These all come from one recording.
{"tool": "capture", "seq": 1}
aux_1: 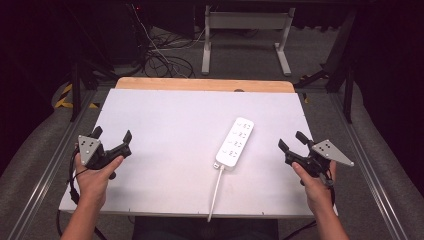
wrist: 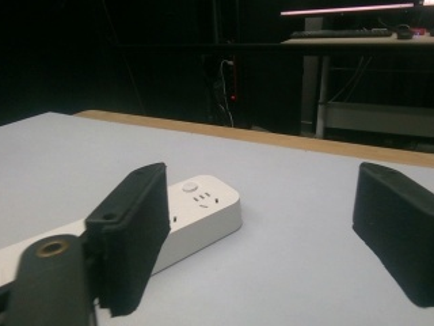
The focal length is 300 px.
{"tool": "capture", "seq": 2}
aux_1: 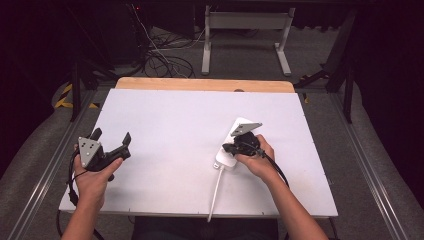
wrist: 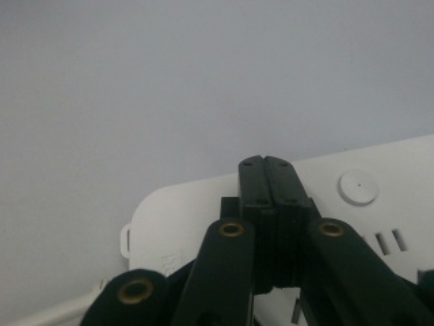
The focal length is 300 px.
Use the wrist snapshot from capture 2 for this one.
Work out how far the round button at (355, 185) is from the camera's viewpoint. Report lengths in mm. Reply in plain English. The distance between the lens and the round button at (355, 185) is 115 millimetres.
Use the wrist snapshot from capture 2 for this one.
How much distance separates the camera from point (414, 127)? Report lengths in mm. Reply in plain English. The z-distance from the camera to point (414, 127) is 167 millimetres.
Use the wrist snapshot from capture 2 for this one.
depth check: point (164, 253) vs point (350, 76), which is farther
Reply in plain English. Comparing how far point (164, 253) and point (350, 76) are from the camera, the farther is point (350, 76).
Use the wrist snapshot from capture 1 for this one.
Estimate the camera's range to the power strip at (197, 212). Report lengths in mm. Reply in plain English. Seen from the camera, the power strip at (197, 212) lies at a depth of 256 millimetres.
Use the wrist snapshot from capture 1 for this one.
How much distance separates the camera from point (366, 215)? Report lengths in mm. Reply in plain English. The distance between the lens and point (366, 215) is 91 millimetres.
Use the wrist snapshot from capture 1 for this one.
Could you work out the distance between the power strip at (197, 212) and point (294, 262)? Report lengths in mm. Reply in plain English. Taking depth into account, the power strip at (197, 212) and point (294, 262) are 92 millimetres apart.
